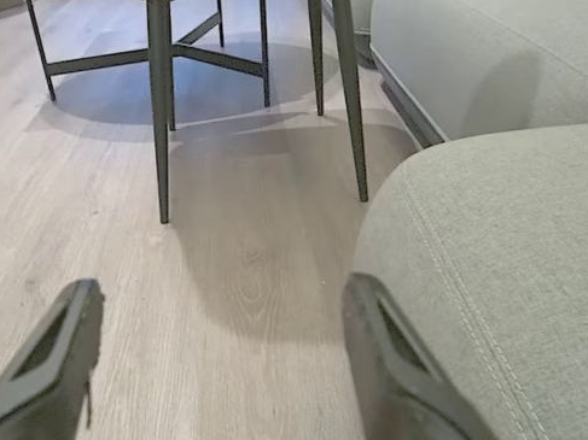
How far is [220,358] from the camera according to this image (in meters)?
0.816

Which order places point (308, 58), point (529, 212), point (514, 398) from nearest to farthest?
point (514, 398), point (529, 212), point (308, 58)

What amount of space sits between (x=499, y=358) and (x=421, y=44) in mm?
985

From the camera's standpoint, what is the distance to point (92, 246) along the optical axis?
42.07 inches

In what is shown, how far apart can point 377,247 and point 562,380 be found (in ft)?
0.749

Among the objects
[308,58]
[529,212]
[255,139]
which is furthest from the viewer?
[308,58]

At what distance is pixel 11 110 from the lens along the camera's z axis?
175.3 centimetres

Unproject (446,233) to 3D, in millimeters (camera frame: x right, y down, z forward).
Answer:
(107, 9, 446)

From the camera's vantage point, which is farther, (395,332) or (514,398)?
(514,398)

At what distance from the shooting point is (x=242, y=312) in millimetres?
895

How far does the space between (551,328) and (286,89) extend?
1.413 meters

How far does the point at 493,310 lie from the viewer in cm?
38.1

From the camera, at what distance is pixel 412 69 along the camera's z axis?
1.297 meters

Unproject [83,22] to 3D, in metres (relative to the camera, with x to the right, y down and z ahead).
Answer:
(-1.066, -1.011, 2.886)

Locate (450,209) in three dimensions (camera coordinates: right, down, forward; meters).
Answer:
(0.116, -0.009, 0.465)

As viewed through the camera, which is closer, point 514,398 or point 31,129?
point 514,398

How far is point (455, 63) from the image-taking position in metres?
1.061

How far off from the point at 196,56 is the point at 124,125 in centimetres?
33.6

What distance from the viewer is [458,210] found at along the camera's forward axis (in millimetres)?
457

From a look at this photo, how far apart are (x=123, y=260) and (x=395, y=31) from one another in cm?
85.6

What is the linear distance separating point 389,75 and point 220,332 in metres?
0.891

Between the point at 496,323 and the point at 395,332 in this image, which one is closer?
the point at 395,332

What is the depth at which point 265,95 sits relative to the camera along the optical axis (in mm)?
1629
